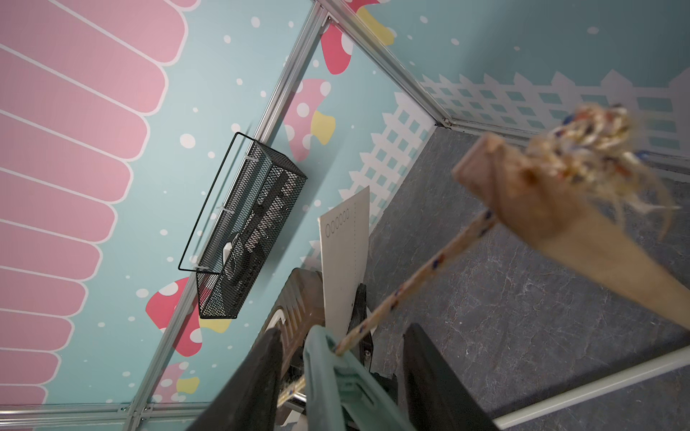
The surface at (280,209) and the surface at (589,67): which one is nearer to the camera? Answer: Closer: the surface at (589,67)
Is the surface at (253,290) nearer the camera than the surface at (207,167), or is it the reverse? Answer: The surface at (207,167), by the look of it.
Can you tell if the surface at (94,315) is closer to the camera than the surface at (426,330)? Yes or no? Answer: No
